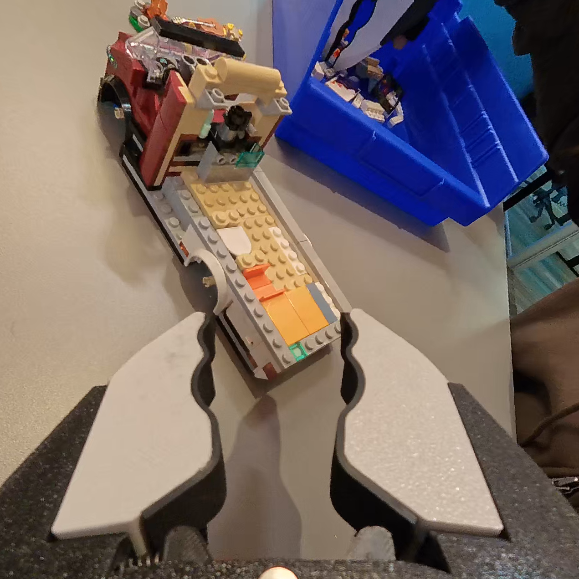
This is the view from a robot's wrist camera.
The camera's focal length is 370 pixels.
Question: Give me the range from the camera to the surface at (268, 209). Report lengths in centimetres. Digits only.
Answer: 21.6

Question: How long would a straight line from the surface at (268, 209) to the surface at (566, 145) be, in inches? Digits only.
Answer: 16.2

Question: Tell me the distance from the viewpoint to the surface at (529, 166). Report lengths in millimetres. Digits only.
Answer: 331

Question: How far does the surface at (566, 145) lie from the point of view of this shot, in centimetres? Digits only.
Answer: 44.8

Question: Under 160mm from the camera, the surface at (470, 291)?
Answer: No

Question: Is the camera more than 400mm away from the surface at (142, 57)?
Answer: No

